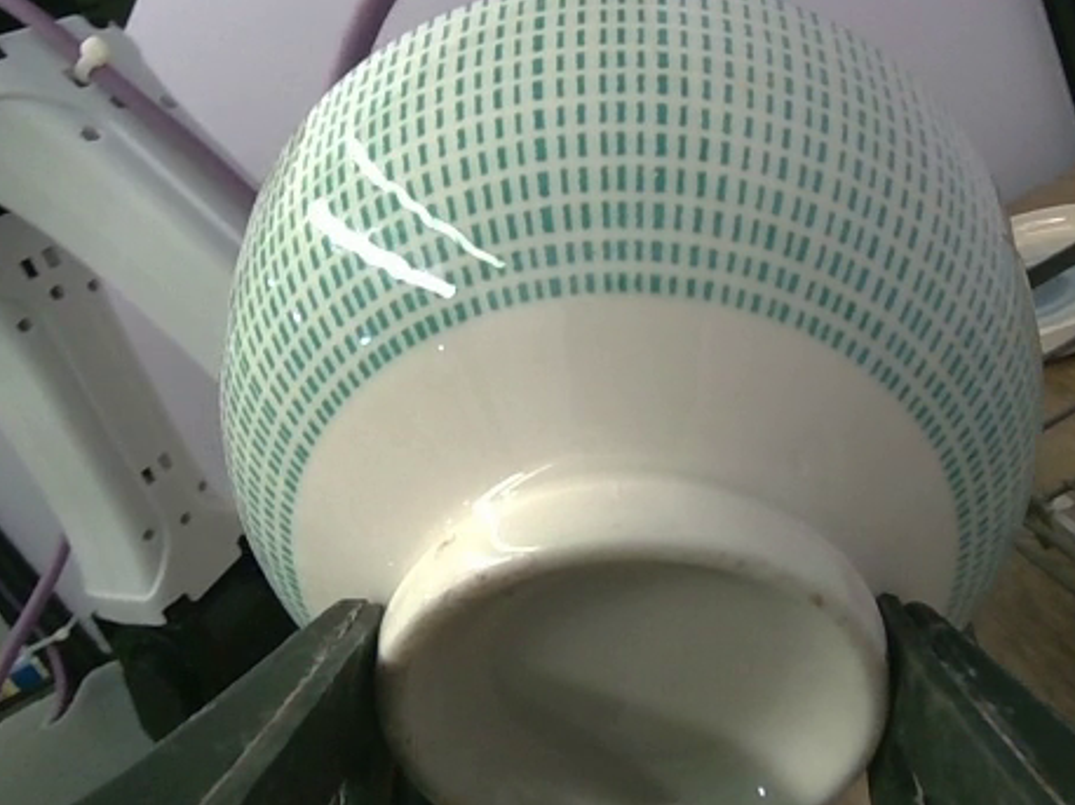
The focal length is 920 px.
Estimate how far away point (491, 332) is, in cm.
8.3
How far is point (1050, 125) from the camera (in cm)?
84.9
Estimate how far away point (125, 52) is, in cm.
32.1
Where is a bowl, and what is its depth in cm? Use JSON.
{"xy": [634, 343], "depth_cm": 8.2}
